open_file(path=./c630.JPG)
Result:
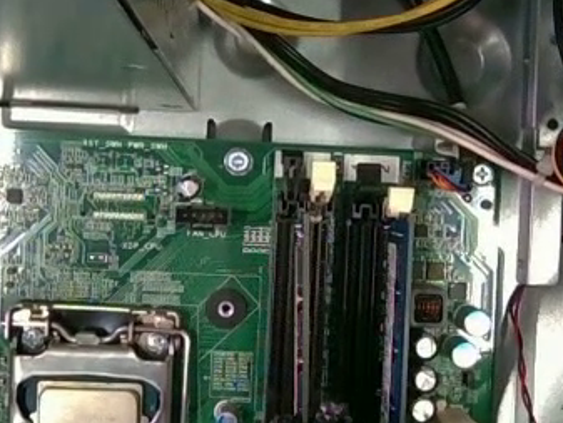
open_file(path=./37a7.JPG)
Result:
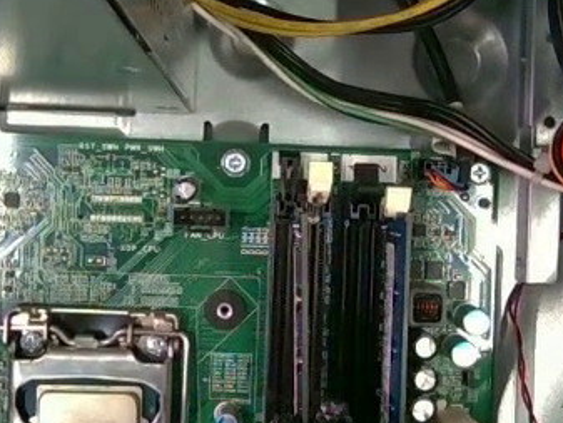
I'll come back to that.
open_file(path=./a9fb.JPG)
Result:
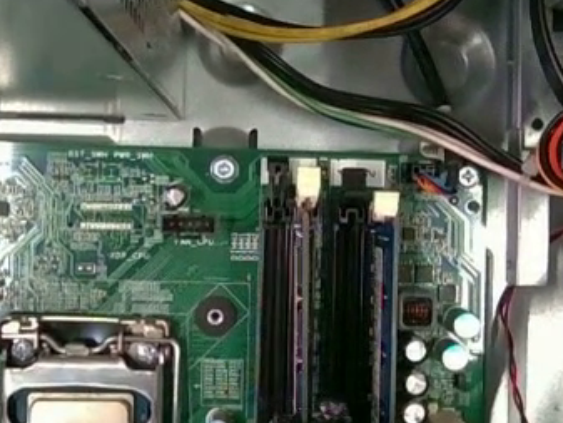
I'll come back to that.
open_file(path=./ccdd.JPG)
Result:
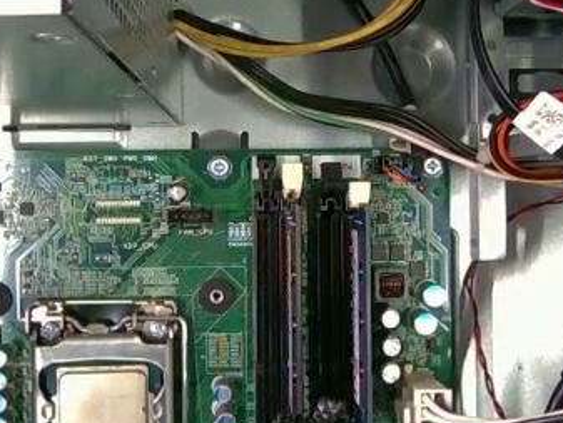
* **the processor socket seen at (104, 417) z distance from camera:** 21.9 cm
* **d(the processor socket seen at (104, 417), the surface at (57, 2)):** 16.9 cm
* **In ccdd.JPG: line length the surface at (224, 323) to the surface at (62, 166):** 7.6 cm
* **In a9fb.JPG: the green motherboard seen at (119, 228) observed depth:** 19.5 cm
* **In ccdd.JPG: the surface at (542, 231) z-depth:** 24.8 cm
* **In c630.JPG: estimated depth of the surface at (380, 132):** 20.5 cm
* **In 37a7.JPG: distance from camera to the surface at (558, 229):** 20.7 cm
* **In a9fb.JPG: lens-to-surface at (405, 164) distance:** 19.7 cm
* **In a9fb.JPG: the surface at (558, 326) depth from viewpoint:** 21.9 cm
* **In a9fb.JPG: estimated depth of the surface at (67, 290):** 19.4 cm
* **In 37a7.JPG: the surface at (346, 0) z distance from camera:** 20.6 cm
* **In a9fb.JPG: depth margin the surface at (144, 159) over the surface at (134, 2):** 8.1 cm
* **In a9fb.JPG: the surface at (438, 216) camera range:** 20.0 cm
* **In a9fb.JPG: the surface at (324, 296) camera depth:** 19.0 cm
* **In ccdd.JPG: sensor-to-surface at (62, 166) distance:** 22.2 cm
